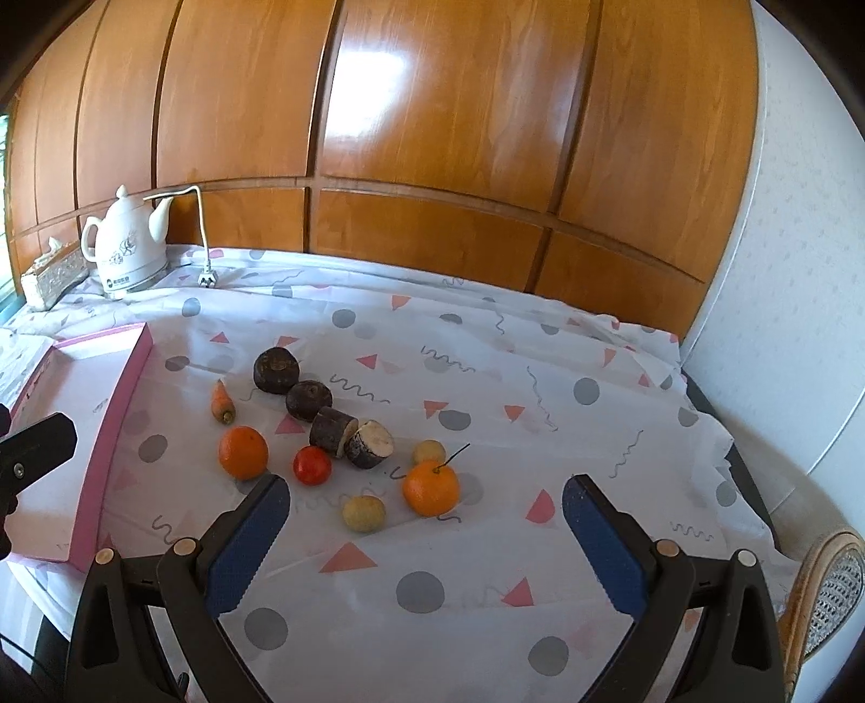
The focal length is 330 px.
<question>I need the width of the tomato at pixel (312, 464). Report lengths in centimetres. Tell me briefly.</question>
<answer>The width across the tomato at pixel (312, 464) works out to 3.0 cm.</answer>
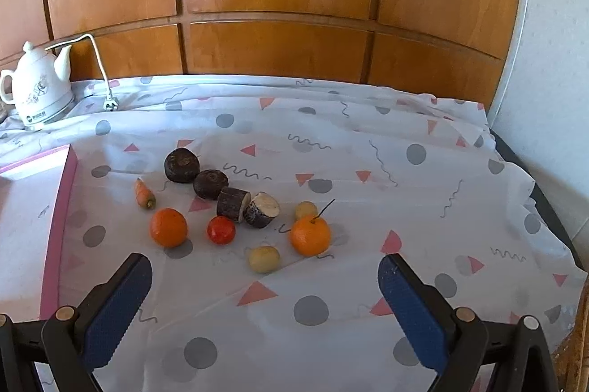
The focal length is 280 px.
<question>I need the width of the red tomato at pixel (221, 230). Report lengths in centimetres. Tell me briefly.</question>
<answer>The width across the red tomato at pixel (221, 230) works out to 3.0 cm.</answer>
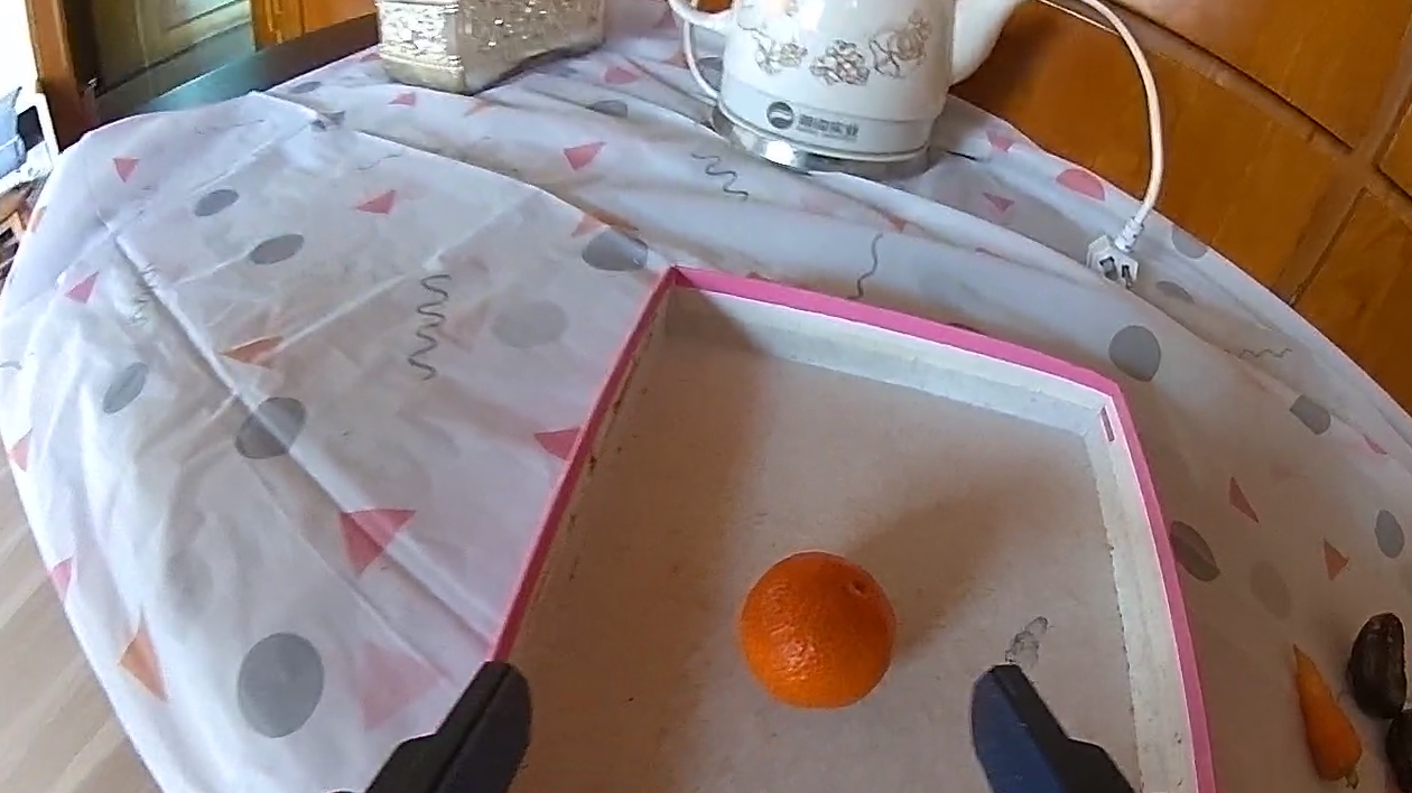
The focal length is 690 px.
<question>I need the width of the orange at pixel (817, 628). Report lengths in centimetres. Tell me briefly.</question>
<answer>The width across the orange at pixel (817, 628) works out to 3.9 cm.</answer>
